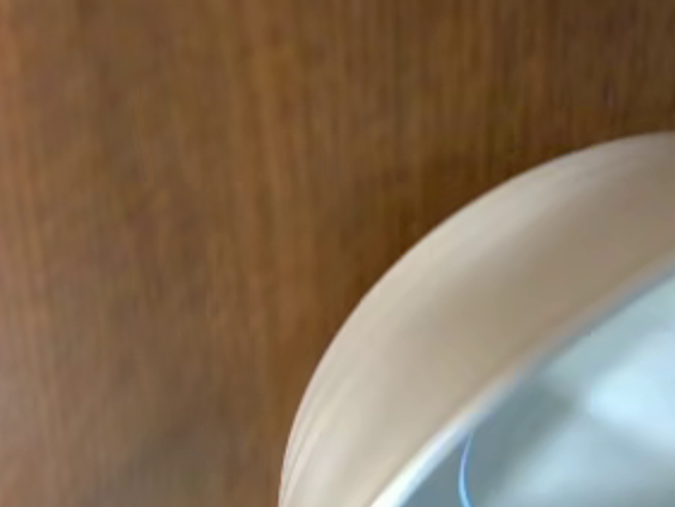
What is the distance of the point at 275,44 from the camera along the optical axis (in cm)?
10.2

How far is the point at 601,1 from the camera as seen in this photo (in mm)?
104

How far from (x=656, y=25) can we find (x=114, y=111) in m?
0.072

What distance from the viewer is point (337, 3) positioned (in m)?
0.101

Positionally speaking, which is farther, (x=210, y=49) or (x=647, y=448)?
(x=647, y=448)

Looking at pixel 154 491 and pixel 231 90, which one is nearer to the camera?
pixel 231 90

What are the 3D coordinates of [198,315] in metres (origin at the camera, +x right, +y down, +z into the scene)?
(-0.021, 0.010, 0.117)

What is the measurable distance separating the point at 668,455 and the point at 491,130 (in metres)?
0.065

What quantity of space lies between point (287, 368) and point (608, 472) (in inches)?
2.28

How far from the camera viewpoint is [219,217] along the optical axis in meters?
0.111

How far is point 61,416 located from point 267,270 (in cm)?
4.2

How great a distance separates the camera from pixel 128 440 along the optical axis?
0.125 m

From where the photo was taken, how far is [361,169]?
0.110 m

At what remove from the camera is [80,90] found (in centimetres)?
10.2

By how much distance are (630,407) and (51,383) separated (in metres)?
0.093

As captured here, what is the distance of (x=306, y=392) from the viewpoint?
12.2 centimetres

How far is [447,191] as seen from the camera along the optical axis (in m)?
0.113

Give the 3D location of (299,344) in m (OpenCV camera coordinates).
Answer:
(-0.006, 0.014, 0.120)

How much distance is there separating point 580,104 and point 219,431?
73mm

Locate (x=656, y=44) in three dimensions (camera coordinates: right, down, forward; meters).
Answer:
(0.042, -0.027, 0.107)
